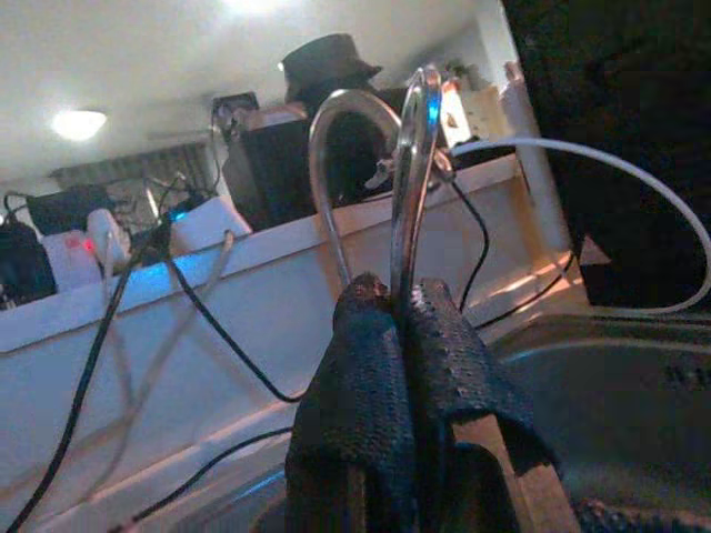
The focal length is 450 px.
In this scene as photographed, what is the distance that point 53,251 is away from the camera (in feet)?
1.529

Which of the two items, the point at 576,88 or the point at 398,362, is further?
the point at 576,88

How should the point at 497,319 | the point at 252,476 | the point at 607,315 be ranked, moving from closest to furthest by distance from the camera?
1. the point at 252,476
2. the point at 607,315
3. the point at 497,319

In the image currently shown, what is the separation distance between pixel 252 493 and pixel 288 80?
62.0cm

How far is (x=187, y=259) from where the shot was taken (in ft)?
1.522

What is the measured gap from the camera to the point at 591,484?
530 millimetres

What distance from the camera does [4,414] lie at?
1.338 ft

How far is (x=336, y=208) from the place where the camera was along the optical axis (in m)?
0.555

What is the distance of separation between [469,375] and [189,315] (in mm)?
477

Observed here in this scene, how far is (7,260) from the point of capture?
45.3 cm

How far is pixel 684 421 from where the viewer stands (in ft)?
1.546

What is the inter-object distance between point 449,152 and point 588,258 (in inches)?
12.02

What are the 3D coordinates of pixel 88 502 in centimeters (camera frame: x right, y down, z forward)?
(-26.8, 22.7, 44.0)

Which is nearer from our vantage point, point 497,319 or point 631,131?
point 631,131

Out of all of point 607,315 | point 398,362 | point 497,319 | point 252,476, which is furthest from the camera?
point 497,319

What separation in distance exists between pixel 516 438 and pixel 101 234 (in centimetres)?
48.6

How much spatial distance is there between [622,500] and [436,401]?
22.68 inches

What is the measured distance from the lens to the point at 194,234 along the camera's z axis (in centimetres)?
45.9

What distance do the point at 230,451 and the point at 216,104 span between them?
0.560 metres

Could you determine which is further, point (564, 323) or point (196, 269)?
point (564, 323)

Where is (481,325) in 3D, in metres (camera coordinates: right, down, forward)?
(0.179, 0.084, 0.678)

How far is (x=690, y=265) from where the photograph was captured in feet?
1.550

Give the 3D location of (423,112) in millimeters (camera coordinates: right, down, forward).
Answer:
(11, -27, 78)
